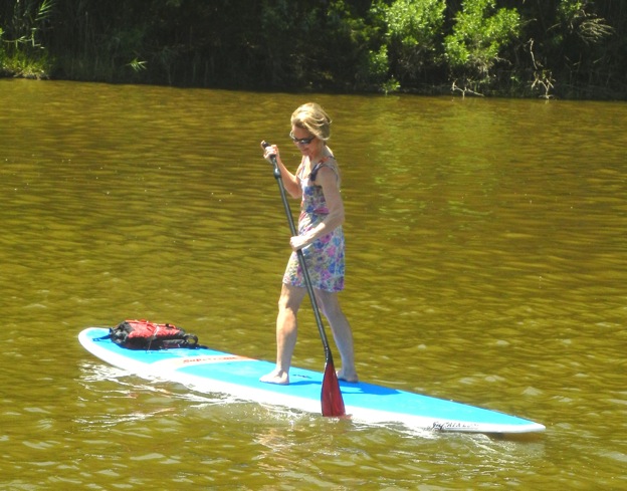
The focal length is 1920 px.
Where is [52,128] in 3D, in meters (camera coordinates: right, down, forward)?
(-4.08, -1.84, 30.06)

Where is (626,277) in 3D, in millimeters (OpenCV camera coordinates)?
(2668, 274, 16375)

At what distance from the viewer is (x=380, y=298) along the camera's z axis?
14.7 metres

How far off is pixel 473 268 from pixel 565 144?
1683 centimetres

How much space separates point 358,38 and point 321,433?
134 ft

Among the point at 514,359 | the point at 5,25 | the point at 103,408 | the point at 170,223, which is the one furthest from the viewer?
the point at 5,25

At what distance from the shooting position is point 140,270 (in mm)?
15477

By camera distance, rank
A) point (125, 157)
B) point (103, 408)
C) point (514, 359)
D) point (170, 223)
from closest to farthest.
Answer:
1. point (103, 408)
2. point (514, 359)
3. point (170, 223)
4. point (125, 157)

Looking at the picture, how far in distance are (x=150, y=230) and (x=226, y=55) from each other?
33.5 metres

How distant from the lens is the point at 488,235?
19.0 metres

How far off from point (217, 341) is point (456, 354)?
5.22 ft

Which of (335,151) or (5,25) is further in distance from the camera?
(5,25)

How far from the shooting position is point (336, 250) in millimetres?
10733

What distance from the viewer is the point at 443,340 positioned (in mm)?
13015

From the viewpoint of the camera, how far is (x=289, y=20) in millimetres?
50190

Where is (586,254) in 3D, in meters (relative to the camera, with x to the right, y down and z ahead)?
(2.53, 0.08, 17.82)

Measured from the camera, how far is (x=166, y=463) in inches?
362

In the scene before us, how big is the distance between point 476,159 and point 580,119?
12735 millimetres

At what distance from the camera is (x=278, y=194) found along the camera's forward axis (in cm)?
2226

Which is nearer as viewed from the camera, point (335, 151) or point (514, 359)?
point (514, 359)

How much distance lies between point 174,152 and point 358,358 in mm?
15292

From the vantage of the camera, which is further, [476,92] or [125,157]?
[476,92]

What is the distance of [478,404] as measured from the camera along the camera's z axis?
11009 mm
